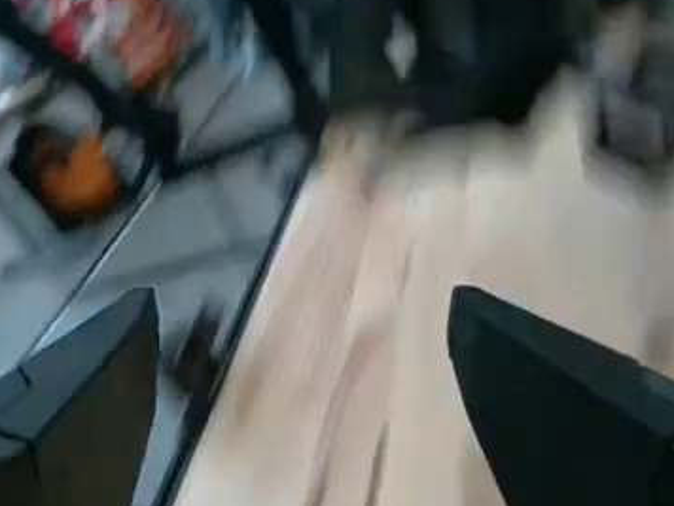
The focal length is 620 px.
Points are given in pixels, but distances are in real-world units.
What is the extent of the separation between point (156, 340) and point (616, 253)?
1.191ft

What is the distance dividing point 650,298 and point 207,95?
12.499ft

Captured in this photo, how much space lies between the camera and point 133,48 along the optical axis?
405.8 cm

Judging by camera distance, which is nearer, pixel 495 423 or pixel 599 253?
pixel 495 423

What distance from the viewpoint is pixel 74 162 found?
126.01 inches

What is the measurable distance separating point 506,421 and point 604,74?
16.7 centimetres

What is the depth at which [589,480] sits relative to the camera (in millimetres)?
77

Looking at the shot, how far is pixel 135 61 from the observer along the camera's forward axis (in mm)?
4088

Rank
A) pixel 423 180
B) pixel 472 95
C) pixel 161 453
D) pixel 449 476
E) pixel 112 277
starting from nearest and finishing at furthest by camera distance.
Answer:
pixel 472 95
pixel 449 476
pixel 161 453
pixel 423 180
pixel 112 277

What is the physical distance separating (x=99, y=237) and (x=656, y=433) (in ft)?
11.12

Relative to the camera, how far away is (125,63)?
4.05 metres

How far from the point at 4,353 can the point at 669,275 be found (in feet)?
9.25

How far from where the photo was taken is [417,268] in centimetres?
47.9

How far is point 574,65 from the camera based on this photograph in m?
0.21

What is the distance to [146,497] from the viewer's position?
1.378 ft

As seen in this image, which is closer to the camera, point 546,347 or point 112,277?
point 546,347

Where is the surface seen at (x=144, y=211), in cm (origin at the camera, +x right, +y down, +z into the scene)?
(-103.3, -22.4, 318.2)

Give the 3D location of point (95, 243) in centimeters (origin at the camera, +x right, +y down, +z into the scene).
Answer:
(-130.2, -5.0, 316.7)

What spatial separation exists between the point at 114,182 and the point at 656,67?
11.110 feet

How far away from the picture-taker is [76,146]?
3233 mm

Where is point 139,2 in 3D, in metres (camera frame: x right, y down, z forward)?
(-1.379, -1.746, 4.046)

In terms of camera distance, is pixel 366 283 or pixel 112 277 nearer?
pixel 366 283

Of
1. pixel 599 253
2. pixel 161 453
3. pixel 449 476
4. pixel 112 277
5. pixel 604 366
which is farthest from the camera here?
pixel 112 277
